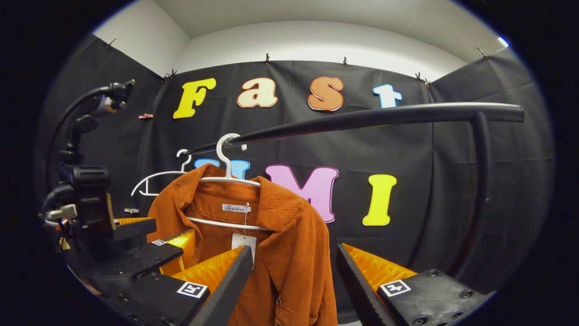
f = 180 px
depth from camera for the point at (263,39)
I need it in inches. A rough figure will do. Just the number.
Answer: 45
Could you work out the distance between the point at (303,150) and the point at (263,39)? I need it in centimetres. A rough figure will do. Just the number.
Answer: 120
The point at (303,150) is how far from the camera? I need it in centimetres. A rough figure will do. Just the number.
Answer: 86
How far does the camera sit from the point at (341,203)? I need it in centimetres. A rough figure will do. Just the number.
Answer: 79
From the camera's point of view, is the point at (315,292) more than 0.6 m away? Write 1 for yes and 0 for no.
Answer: 0
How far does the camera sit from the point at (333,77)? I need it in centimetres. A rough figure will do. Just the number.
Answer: 95
